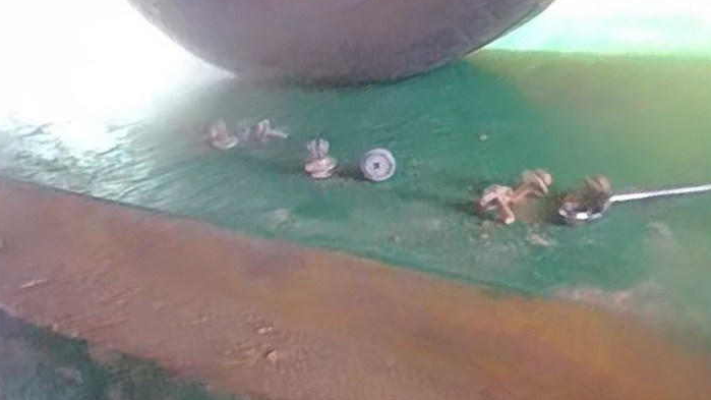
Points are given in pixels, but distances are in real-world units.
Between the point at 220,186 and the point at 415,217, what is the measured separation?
0.137m

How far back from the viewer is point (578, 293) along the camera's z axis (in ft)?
0.995

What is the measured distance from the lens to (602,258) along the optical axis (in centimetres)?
32.3

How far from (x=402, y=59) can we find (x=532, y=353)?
13.40 inches

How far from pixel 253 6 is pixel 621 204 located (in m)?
0.416

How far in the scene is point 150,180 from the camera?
1.634ft

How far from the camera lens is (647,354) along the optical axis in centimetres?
29.2

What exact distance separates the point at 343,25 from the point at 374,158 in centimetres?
22.7

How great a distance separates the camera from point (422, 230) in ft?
1.244

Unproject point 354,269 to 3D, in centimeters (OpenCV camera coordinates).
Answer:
(0.0, 3.6, 37.2)

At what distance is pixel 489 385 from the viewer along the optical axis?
33.7cm

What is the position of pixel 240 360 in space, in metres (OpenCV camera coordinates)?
(-0.061, 0.087, 0.387)

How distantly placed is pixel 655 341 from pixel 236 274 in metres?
0.233

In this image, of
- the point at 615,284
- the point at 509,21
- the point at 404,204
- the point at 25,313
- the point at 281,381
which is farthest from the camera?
the point at 509,21

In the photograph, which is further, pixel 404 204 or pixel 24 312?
pixel 24 312

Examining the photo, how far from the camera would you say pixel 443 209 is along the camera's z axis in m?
0.400

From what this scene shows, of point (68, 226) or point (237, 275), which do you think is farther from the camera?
point (68, 226)

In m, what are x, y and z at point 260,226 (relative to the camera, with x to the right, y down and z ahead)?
(-0.052, 0.015, 0.406)

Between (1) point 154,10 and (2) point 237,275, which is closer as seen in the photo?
(2) point 237,275

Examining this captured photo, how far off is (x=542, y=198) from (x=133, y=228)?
25.4 centimetres

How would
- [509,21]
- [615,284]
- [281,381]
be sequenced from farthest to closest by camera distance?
[509,21], [281,381], [615,284]

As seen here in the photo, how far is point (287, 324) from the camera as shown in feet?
1.335

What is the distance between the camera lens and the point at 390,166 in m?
0.437
